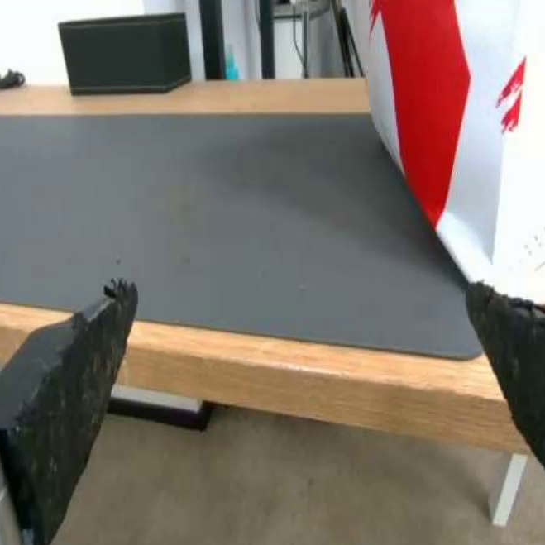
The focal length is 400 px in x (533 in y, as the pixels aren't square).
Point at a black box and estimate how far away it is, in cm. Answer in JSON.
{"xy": [130, 54], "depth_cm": 72.5}
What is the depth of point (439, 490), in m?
1.106
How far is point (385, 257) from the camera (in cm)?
27.8
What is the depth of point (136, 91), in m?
0.751
